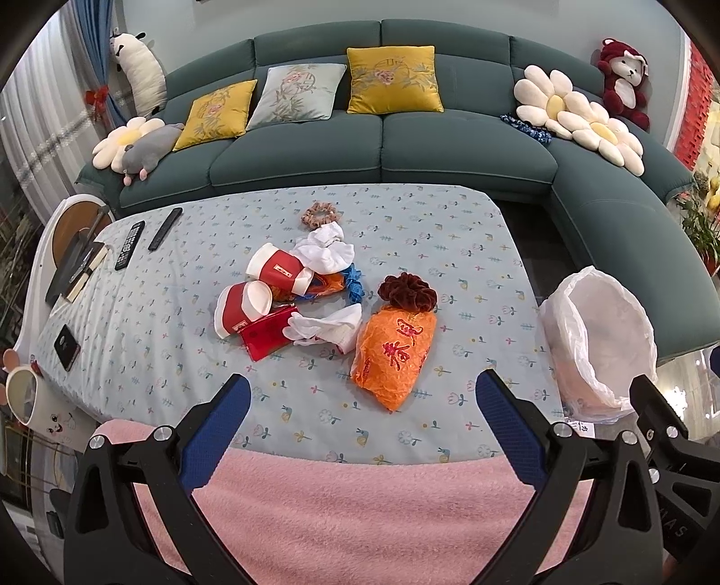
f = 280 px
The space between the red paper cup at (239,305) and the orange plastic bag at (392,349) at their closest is 128 mm.
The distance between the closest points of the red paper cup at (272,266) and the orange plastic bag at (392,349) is 96 mm.
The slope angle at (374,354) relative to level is 23 deg.
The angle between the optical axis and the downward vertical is 38 deg.
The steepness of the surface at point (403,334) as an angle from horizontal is 15 deg.
